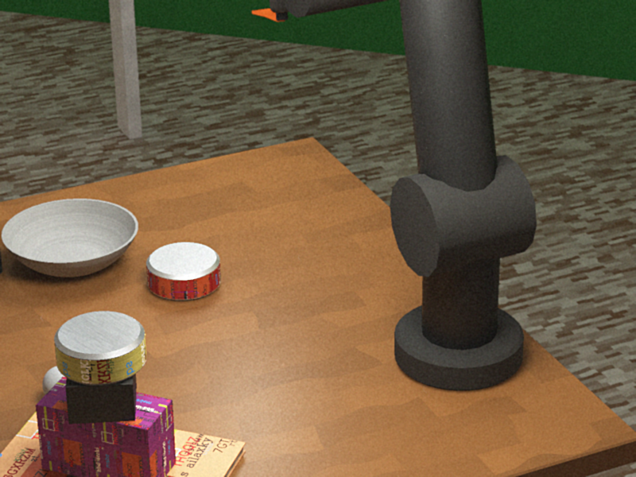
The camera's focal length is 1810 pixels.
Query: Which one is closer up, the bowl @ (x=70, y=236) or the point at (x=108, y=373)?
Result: the point at (x=108, y=373)
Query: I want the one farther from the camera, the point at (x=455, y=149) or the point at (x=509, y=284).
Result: the point at (x=509, y=284)
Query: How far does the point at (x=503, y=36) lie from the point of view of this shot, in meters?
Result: around 5.02 metres
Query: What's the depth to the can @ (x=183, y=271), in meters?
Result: around 2.07 metres
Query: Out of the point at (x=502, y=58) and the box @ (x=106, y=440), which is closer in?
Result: the box @ (x=106, y=440)
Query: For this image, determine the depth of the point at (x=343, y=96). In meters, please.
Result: around 4.90 metres
